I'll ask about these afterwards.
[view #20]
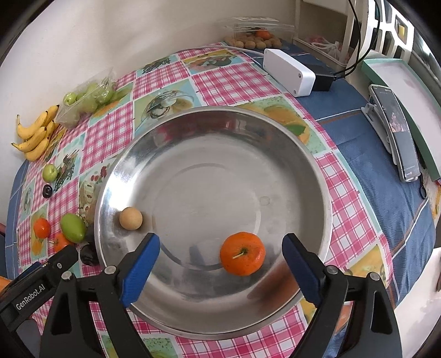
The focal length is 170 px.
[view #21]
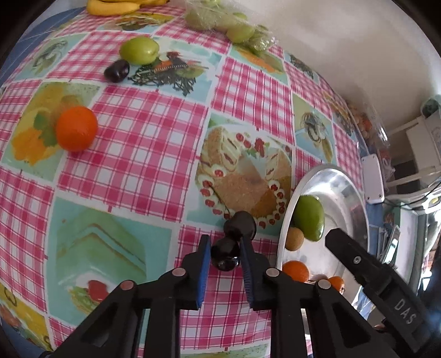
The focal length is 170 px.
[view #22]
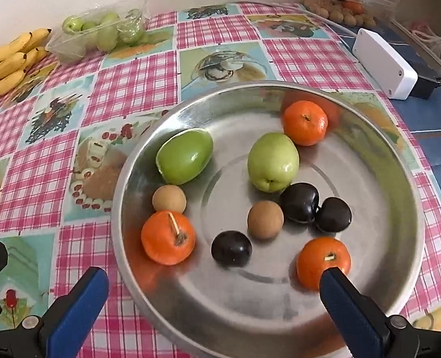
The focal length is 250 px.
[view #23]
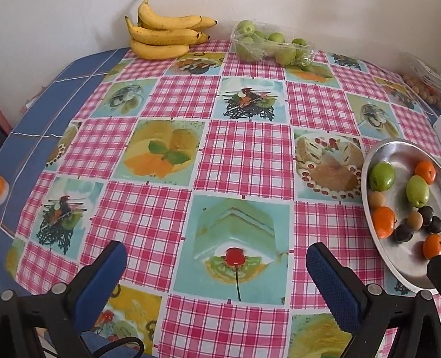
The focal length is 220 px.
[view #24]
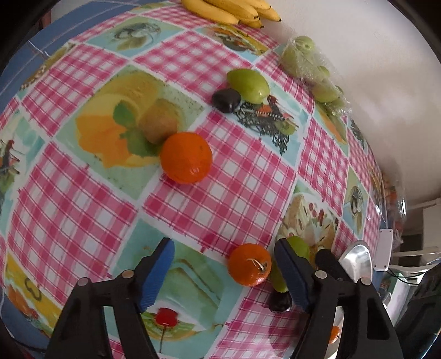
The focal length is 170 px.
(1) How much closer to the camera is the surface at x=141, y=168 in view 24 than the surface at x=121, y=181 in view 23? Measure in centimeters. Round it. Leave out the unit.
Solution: 14
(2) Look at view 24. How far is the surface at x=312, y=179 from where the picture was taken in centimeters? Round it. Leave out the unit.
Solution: 21
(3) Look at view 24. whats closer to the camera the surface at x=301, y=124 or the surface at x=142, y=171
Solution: surface at x=142, y=171
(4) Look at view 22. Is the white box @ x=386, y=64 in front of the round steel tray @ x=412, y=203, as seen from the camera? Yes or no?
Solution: No
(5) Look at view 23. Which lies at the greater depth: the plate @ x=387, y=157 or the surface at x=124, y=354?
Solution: plate @ x=387, y=157
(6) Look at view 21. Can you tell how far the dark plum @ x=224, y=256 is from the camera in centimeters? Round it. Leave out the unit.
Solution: 12
